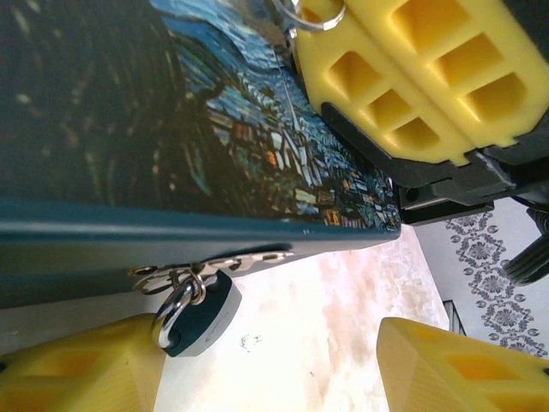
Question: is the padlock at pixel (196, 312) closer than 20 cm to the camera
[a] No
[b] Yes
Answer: b

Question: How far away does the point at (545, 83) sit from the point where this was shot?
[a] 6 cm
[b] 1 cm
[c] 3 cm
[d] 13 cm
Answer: a

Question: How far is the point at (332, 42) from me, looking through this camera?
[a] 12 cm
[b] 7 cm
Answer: b

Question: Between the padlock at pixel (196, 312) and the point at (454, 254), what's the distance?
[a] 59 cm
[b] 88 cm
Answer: a

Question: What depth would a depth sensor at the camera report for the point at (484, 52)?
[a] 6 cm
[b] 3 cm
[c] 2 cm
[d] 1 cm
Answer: a

